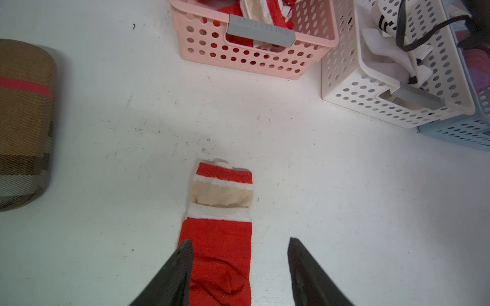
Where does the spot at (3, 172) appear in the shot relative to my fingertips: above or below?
above
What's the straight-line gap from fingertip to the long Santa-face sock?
~0.110 m
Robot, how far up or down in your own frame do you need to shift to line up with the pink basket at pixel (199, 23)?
up 0.120 m
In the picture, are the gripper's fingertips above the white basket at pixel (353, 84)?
no
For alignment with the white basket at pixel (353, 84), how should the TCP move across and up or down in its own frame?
right 0.161 m / up 0.056 m
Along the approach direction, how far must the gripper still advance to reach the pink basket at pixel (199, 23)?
~0.169 m
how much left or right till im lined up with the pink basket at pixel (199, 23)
left 0.047 m
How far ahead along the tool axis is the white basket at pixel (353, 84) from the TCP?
~0.199 m
